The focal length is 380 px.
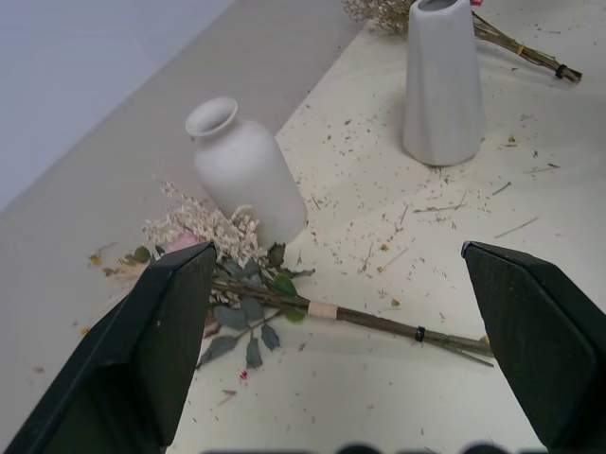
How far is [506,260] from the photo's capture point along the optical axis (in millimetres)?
84

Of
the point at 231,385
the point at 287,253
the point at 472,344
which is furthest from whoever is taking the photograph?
the point at 287,253

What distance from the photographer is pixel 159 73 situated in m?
0.715

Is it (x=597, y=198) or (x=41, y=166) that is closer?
(x=597, y=198)

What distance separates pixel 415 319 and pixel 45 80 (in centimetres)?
65.8

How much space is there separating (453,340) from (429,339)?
1.6cm

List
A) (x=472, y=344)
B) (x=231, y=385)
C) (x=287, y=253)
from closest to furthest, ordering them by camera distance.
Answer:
(x=472, y=344)
(x=231, y=385)
(x=287, y=253)

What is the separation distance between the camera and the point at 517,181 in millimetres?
331

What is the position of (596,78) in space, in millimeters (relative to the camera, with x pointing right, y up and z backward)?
(300, 155, -376)

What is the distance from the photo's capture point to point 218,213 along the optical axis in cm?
33.4

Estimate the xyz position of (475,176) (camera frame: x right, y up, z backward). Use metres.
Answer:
(0.162, 0.050, -0.348)

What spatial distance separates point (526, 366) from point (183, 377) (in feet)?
0.234

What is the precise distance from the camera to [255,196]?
31.4 cm

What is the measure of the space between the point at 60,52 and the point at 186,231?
495mm

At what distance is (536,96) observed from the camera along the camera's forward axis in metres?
0.386

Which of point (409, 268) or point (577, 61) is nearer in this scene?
point (409, 268)

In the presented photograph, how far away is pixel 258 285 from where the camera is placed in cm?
30.3

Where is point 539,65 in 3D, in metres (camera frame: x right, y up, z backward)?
(0.256, 0.178, -0.398)

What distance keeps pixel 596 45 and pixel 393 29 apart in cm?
25.1

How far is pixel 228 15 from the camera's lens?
0.784 metres

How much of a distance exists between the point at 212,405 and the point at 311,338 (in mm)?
94

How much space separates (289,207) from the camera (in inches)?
13.68

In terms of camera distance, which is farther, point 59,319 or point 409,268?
point 59,319
